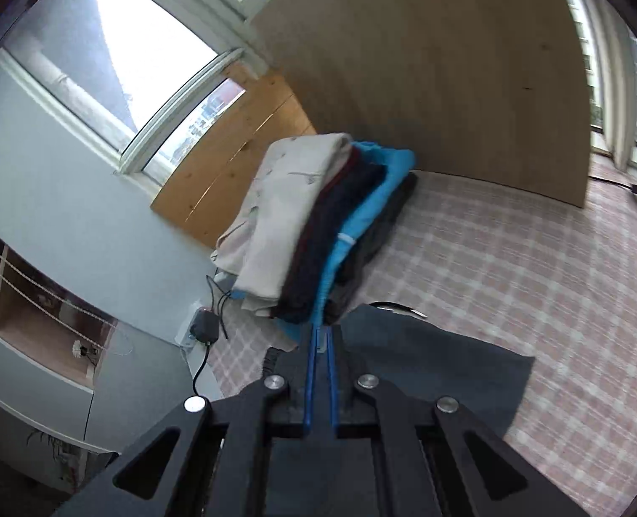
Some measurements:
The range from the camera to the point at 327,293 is 13.5 inches.
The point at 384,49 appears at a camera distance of 10.1 inches.
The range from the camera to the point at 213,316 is 21.3 inches.
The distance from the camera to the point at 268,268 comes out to 13.1 inches.
